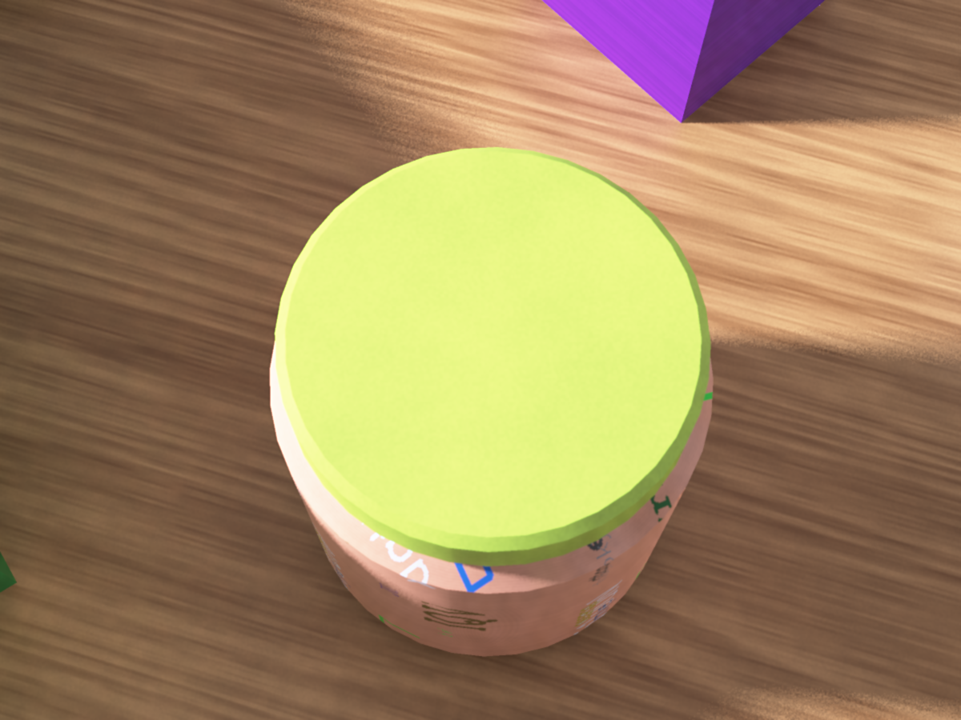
Along the viewing direction, how far away is the surface at (586, 585)?
25.8 centimetres.

Let me know the depth of the jar seen at (491, 394).
23.8 centimetres.

Does the surface at (641, 511) or the surface at (444, 671) sit farther from the camera?
The surface at (444, 671).

how far between the surface at (504, 426) and the jar seen at (491, 394)
0.6 centimetres.

